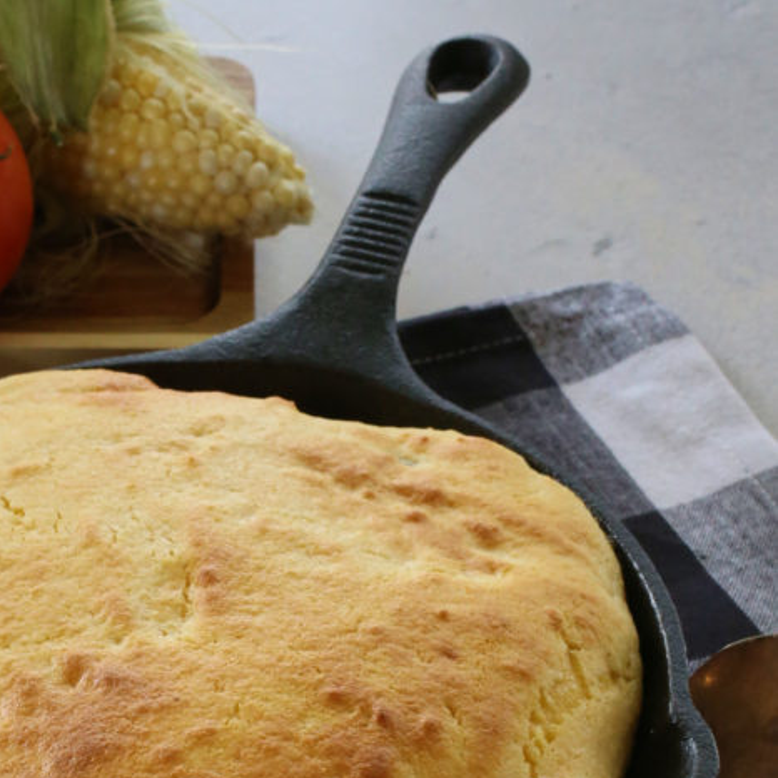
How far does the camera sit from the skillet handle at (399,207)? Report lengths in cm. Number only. 57.2
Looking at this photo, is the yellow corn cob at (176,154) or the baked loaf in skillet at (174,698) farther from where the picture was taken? yellow corn cob
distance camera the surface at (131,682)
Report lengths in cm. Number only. 44.7
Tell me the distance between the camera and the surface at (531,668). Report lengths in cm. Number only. 46.0
